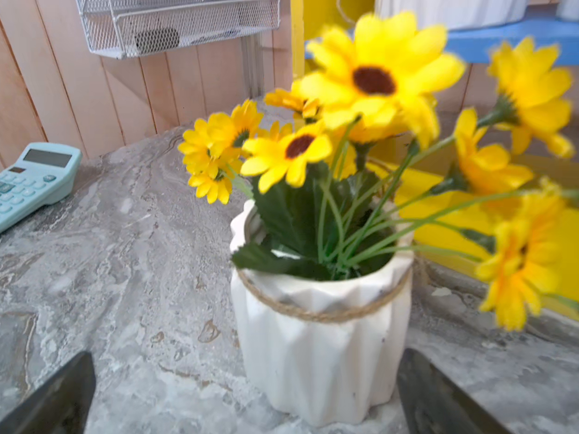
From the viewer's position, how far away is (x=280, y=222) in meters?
0.148

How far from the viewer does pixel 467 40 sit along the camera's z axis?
19.4 cm

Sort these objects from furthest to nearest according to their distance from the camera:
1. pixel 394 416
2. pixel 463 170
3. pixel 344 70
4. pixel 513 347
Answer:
1. pixel 513 347
2. pixel 394 416
3. pixel 463 170
4. pixel 344 70

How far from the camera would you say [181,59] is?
0.567 meters

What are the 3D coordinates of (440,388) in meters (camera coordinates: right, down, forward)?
(0.038, 0.041, 0.090)

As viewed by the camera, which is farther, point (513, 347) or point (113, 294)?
point (113, 294)

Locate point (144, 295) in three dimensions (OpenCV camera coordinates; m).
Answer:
(-0.113, 0.056, 0.230)

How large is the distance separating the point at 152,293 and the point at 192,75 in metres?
0.499

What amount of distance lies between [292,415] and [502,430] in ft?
0.360

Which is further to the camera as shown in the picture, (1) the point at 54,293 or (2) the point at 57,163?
(2) the point at 57,163

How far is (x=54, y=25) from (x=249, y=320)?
1.700ft

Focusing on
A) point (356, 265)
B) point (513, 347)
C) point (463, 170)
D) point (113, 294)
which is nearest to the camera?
point (463, 170)

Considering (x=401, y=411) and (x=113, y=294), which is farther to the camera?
(x=113, y=294)

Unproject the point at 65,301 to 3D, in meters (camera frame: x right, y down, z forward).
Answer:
(-0.174, 0.061, 0.224)

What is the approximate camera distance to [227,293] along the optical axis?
23.1 cm

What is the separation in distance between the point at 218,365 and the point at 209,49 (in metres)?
0.596

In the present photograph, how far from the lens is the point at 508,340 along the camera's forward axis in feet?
0.663

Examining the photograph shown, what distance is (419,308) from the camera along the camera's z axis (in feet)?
0.718

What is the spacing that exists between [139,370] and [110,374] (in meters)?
0.017

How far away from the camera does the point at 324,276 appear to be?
13.6cm

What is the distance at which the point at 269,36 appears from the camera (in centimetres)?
65.7

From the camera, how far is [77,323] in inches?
8.23

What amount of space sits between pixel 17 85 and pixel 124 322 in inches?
16.40
